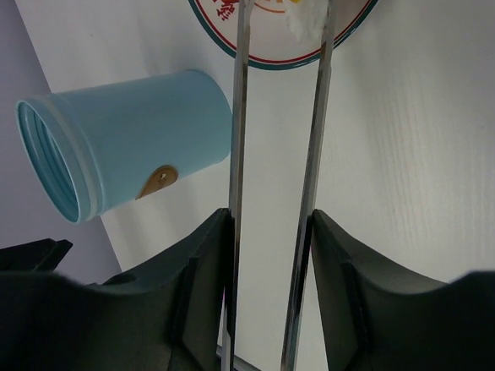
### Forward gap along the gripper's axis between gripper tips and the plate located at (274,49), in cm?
approx. 14.9 centimeters

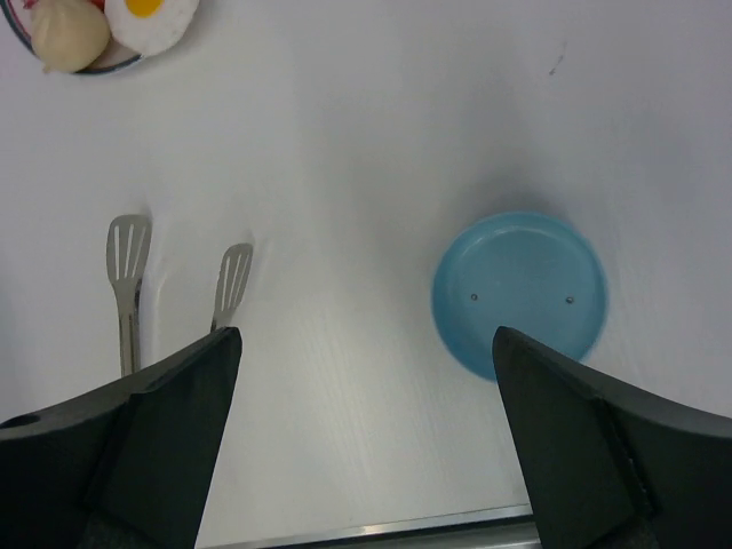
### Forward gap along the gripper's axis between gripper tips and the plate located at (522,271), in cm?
approx. 12.1 centimeters

